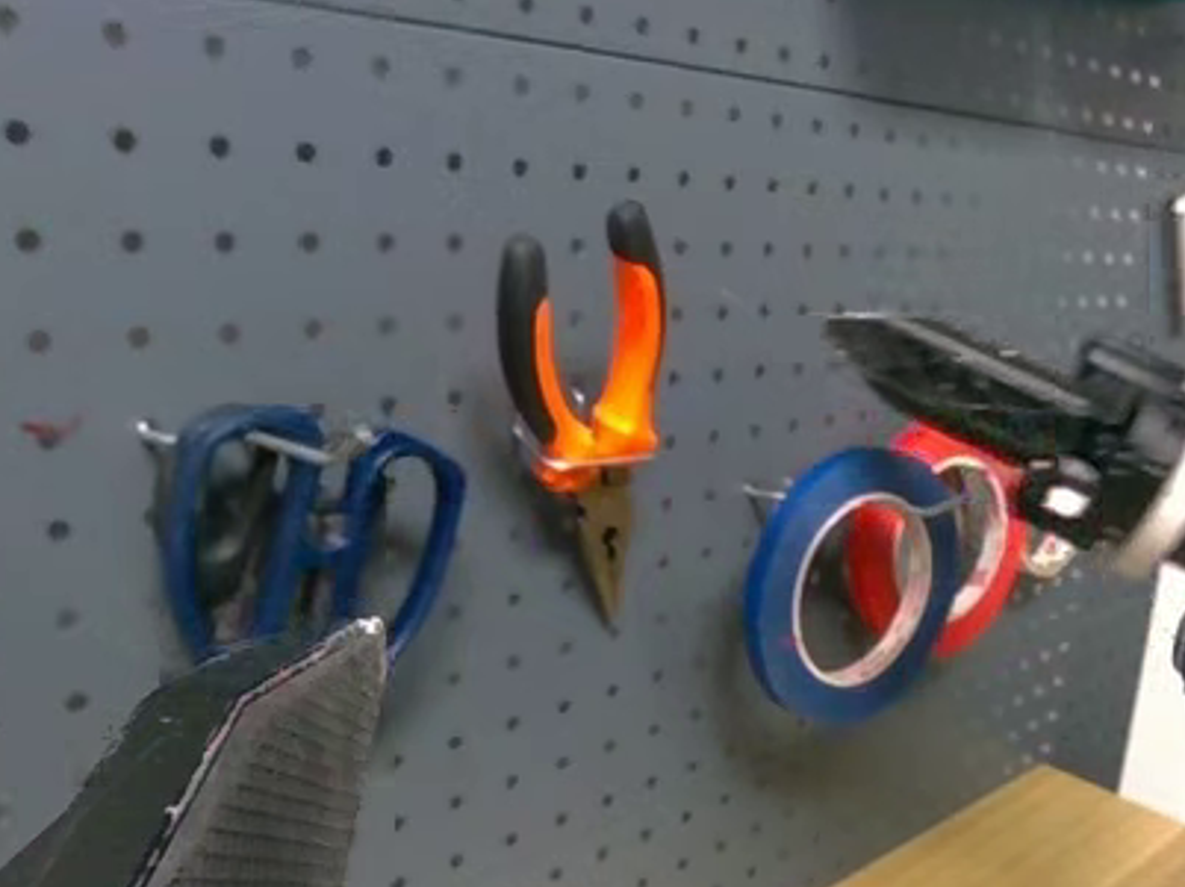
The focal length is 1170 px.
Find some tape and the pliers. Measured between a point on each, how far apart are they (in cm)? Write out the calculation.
Tape: at (859, 478), depth ≈ 44.3 cm
Pliers: at (576, 455), depth ≈ 36.0 cm
Difference in the image plane ≈ 10.1 cm
Depth difference = 44.3 - 36.0 = 8.3 cm
Total distance = √(difference in the image plane² + depth difference²) = √(10.1² + 8.3²) = 13.1 cm
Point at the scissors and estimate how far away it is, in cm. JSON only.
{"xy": [249, 523], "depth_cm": 31.5}
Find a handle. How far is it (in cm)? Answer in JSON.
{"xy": [366, 484], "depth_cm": 32.7}
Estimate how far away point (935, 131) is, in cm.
51.8
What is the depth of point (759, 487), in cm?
49.8
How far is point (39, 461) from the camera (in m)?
0.301
